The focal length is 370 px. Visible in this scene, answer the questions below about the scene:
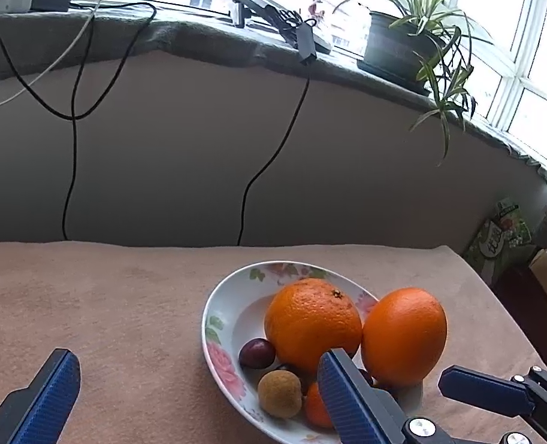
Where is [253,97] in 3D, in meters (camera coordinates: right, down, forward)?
(-0.020, -0.153, 0.437)

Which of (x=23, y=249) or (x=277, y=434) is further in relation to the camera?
(x=23, y=249)

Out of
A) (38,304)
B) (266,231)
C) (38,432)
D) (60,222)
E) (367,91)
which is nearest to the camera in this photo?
(38,432)

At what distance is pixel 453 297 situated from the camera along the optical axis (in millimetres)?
441

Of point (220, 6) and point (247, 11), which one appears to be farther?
point (220, 6)

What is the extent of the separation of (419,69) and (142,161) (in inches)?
18.59

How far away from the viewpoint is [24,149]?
0.35 metres

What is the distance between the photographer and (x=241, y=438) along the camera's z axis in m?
0.20

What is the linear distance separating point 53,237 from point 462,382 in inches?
18.44

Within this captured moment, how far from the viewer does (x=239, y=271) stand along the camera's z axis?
11.46 inches

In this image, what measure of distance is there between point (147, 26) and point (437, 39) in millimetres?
441

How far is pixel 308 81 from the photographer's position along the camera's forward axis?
0.45 m

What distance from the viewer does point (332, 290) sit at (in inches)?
10.40

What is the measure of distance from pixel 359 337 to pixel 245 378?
0.09 metres

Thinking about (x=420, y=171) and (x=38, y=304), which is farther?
(x=420, y=171)

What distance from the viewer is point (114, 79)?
0.34 m

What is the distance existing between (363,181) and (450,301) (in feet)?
0.80

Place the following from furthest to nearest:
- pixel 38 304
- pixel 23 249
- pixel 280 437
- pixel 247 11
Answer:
pixel 247 11
pixel 23 249
pixel 38 304
pixel 280 437

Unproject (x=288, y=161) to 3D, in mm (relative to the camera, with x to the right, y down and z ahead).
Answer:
(22, -84, 508)

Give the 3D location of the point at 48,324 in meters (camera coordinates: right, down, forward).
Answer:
(-0.158, 0.071, 0.218)

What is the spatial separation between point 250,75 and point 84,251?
0.914ft

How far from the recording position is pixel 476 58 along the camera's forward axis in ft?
5.20

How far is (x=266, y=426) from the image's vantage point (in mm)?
188
